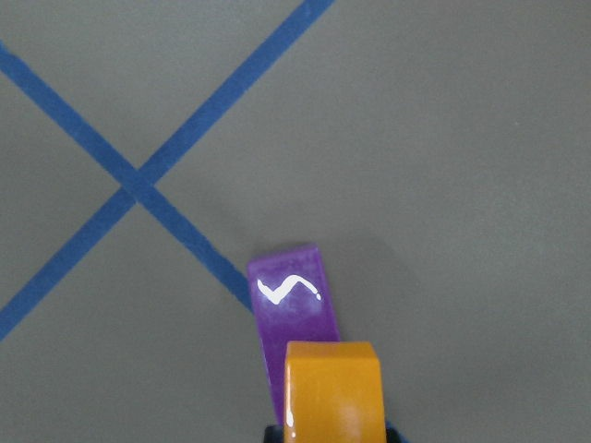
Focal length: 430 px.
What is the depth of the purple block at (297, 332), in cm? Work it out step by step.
Actual size ≈ 3.2 cm
Opposite edges: (260, 340), (336, 324)
Size in pixels = √((336 − 260)² + (340 − 324)²) = 78 px
Distance from the camera = focal length × actual size ÷ size in pixels = 430 × 3.2 ÷ 78 = 17.6 cm
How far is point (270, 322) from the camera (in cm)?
17.3
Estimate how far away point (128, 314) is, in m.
0.196
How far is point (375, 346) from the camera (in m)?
0.197
